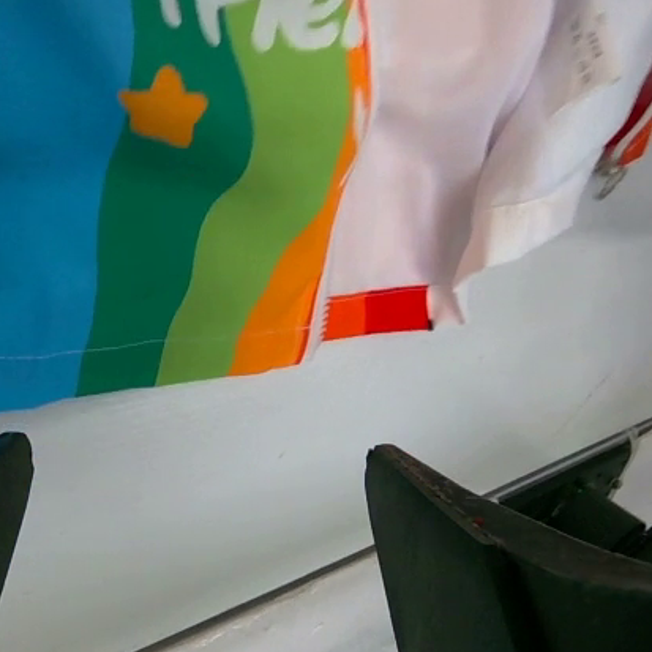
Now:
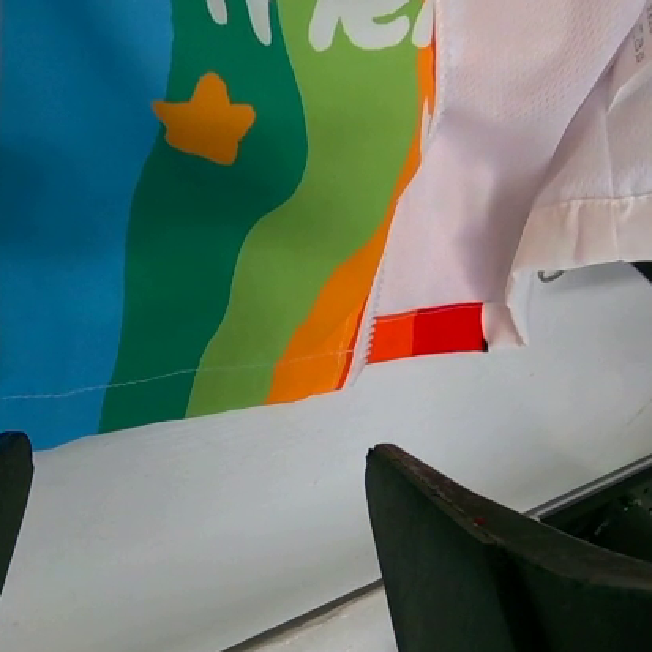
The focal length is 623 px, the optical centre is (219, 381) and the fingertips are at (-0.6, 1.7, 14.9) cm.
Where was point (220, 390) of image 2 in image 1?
[186, 360]
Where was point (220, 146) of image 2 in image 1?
[177, 130]
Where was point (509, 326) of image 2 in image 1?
[453, 308]
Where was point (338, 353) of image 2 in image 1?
[296, 328]
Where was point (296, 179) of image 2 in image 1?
[244, 161]
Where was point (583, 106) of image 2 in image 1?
[513, 108]
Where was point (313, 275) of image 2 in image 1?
[267, 253]
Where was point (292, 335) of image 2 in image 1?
[251, 310]
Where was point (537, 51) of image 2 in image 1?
[458, 54]
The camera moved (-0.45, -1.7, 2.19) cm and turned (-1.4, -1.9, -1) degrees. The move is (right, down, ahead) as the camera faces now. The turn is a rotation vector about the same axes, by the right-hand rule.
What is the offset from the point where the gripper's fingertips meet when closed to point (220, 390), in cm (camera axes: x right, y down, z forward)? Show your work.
In image 1: (186, 360)
Lens distortion: small
Corrected for the turn = (186, 360) rotated by (1.4, 1.9, 1) degrees = (207, 344)
Disparity in y = 344 − 390 = -46 px
Pixels from centre = 344 − 381 = -37 px
Depth = (focal length × move down − pixels from centre × move ahead) ÷ disparity = (623 × (-1.7) − (-37) × 2.19) ÷ (-46) = (-1059.1 − (-81.03)) ÷ (-46) = -978.07 ÷ (-46) = 21.3 cm
Right of the camera = (x − centre x) × depth ÷ focal length = (220 − 219) × 21.3 ÷ 623 = 0.0 cm
Down from the camera = (y − centre y) × depth ÷ focal length = (390 − 381) × 21.3 ÷ 623 = 0.3 cm
Offset = (right, down, depth) − fingertips = (0.0, 0.3, 21.3) − (-0.6, 1.7, 14.9) = (0.6, -1.4, 6.4) cm
Between the fingers? no
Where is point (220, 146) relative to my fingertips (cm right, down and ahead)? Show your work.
In image 1: (177, 130)
Lens distortion: small
Corrected for the turn = (177, 130) rotated by (1.4, 1.9, 1) degrees = (202, 112)
Disparity in y = 112 − 146 = -34 px
Pixels from centre = 112 − 381 = -269 px
Depth = (focal length × move down − pixels from centre × move ahead) ÷ disparity = (623 × (-1.7) − (-269) × 2.19) ÷ (-34) = (-1059.1 − (-589.11)) ÷ (-34) = -469.99 ÷ (-34) = 13.8 cm
Right of the camera = (x − centre x) × depth ÷ focal length = (220 − 219) × 13.8 ÷ 623 = 0.0 cm
Down from the camera = (y − centre y) × depth ÷ focal length = (146 − 381) × 13.8 ÷ 623 = -5.2 cm
Offset = (right, down, depth) − fingertips = (0.0, -5.2, 13.8) − (-0.6, 1.7, 14.9) = (0.6, -6.9, -1.1) cm
Between the fingers? no
